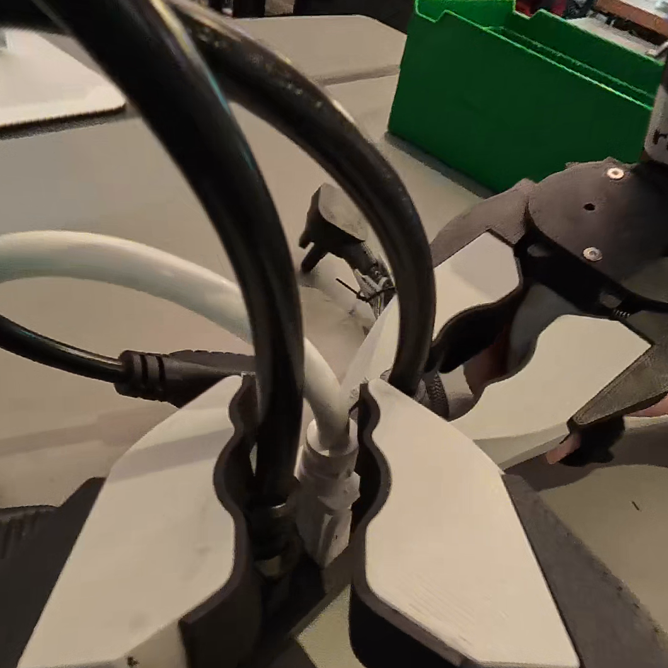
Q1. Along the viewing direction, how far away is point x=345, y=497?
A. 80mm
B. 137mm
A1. B.

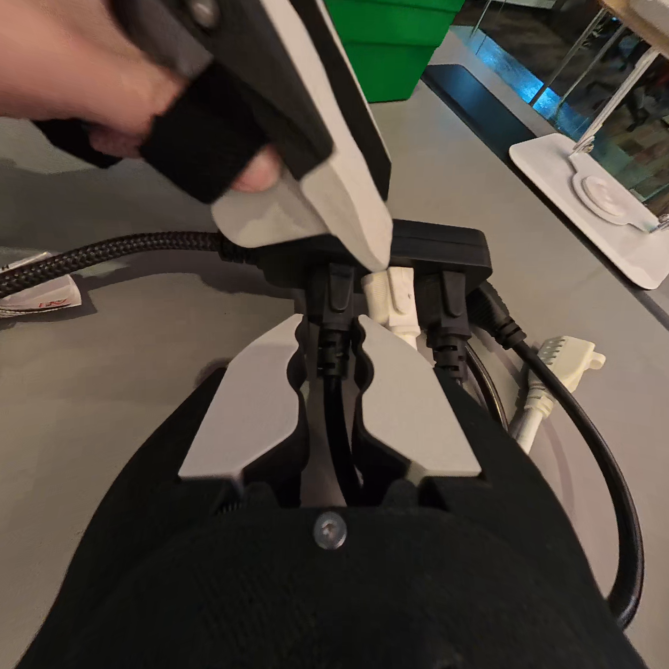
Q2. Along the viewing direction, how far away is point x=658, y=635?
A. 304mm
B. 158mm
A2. B.

